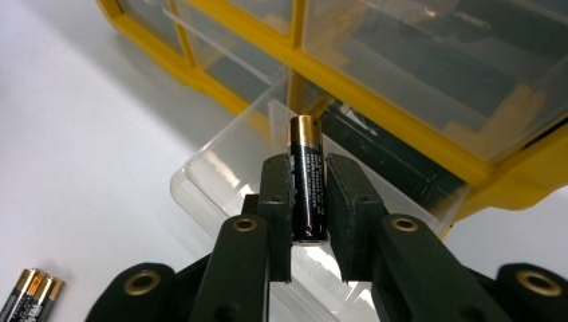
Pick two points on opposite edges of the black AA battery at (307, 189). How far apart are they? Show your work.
Physical size ≈ 4.2 cm
Endpoints: (304, 115), (310, 244)
Size in pixels = √((310 − 304)² + (244 − 115)²) = 129 px
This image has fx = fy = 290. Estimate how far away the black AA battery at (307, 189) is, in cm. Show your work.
Depth = focal length × physical size / size in pixels = 290 × 4.2 / 129 = 9.4 cm
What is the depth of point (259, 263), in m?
0.054
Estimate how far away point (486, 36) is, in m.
0.098
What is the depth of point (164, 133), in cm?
27.7
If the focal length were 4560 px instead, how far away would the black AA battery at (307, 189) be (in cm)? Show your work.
Depth = focal length × physical size / size in pixels = 4560 × 4.2 / 129 = 148.5 cm
